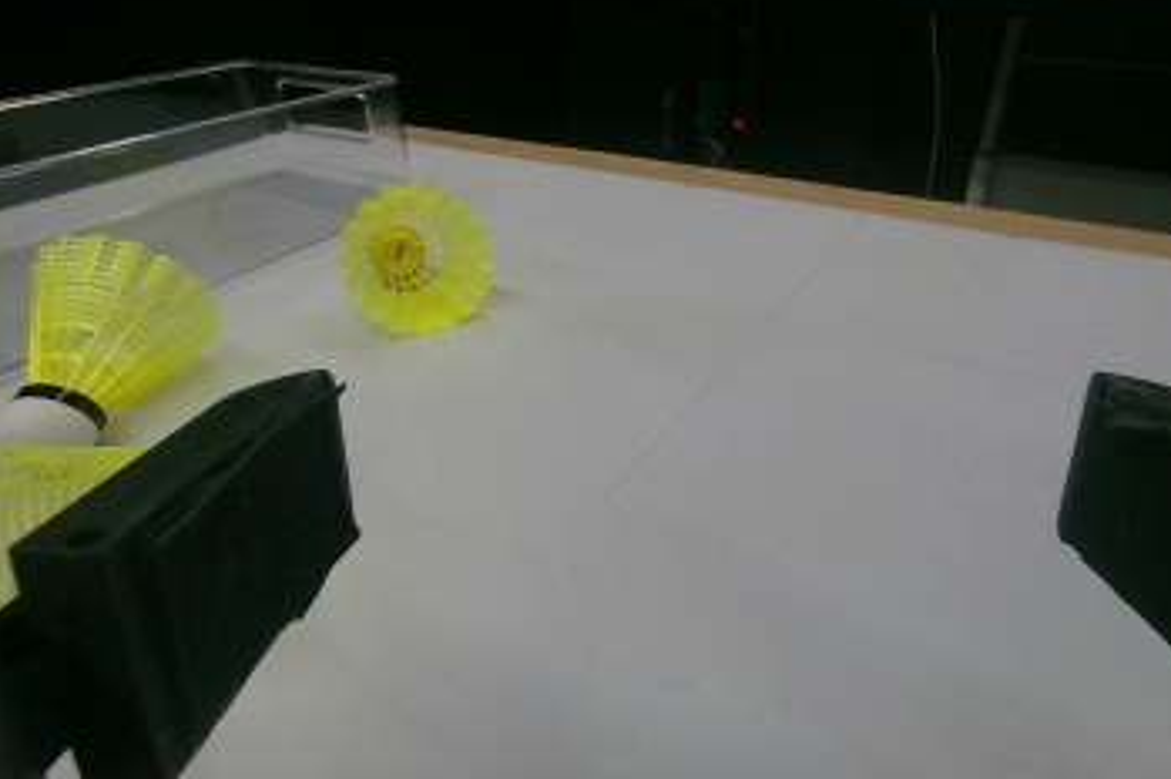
Query: Quick check: width of the yellow plastic shuttlecock at [421, 260]?
Result: 61 mm
